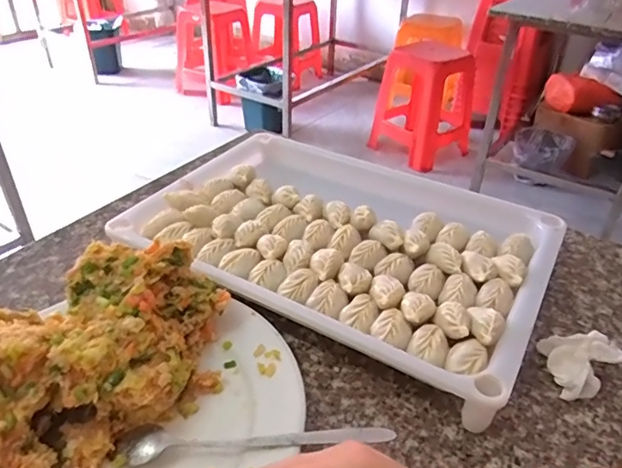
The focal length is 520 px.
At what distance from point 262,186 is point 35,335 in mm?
289

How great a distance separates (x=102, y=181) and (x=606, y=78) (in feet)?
7.286

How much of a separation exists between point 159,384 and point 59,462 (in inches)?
2.78

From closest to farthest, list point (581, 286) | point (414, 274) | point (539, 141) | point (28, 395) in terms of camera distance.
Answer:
point (28, 395), point (414, 274), point (581, 286), point (539, 141)

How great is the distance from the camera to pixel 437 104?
7.087 ft

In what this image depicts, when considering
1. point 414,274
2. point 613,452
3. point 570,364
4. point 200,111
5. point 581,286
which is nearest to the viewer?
point 613,452

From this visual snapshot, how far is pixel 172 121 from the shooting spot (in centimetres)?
262.8

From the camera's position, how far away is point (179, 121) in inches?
102.61

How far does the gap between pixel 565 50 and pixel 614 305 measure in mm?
2374

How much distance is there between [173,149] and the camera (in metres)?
2.440

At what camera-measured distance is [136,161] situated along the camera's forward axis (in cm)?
240.1

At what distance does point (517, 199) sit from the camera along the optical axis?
6.913ft

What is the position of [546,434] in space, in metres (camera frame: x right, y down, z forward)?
(0.170, 0.144, 0.371)

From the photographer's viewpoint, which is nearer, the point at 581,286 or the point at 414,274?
the point at 414,274

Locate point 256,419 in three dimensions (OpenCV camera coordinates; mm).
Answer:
(-38, 129, 360)

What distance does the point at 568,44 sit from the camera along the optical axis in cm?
240.7

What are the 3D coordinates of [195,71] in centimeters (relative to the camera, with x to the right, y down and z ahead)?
(-61.2, -85.8, 273.3)

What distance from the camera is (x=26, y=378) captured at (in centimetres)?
31.1

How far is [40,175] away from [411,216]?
232.1 cm

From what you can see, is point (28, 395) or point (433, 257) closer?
point (28, 395)

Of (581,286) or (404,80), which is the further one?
(404,80)

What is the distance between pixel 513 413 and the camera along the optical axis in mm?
385

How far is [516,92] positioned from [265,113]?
1.155 metres
